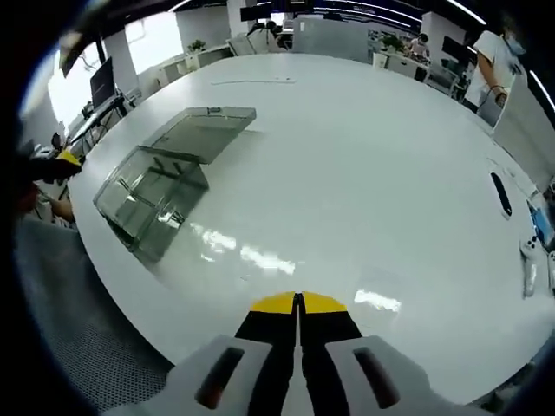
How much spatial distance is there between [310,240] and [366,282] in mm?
63

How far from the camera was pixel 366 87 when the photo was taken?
406 millimetres

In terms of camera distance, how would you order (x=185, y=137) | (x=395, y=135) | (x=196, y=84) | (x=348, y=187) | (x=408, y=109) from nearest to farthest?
(x=348, y=187) → (x=185, y=137) → (x=395, y=135) → (x=408, y=109) → (x=196, y=84)

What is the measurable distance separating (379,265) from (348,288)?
0.037m

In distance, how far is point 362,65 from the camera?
644 mm

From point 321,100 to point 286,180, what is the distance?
246 millimetres

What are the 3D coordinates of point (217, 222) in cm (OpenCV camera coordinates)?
(-7.7, 1.1, 17.5)

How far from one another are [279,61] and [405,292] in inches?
36.30

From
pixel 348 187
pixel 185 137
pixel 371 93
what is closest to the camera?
pixel 348 187

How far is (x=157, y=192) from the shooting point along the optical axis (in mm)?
199

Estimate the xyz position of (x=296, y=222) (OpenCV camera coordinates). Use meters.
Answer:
(0.004, 0.011, 0.174)

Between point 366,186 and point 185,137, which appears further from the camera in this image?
point 185,137

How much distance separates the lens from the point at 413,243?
6.22 inches

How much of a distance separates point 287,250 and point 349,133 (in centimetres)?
20.7

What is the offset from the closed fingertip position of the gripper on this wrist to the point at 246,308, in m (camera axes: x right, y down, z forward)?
(-0.049, 0.024, 0.003)

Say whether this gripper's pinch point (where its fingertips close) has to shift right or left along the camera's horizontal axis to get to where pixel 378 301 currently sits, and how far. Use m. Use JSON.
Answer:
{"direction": "right", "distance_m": 0.062}

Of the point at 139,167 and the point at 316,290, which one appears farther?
the point at 139,167

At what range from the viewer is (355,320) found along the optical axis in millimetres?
124

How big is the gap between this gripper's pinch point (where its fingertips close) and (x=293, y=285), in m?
0.019

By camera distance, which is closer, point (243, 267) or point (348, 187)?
point (243, 267)

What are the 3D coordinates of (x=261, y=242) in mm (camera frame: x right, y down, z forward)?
(-28, 28, 164)

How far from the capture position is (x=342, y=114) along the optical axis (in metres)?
0.294

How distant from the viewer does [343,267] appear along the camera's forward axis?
14.9 centimetres

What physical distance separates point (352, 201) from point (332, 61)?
2.833 ft

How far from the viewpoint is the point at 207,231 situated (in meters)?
0.169

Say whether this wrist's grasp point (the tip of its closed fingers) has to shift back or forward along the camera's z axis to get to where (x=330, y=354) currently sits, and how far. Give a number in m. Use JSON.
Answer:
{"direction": "back", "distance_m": 0.075}

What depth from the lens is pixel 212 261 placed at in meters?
0.152
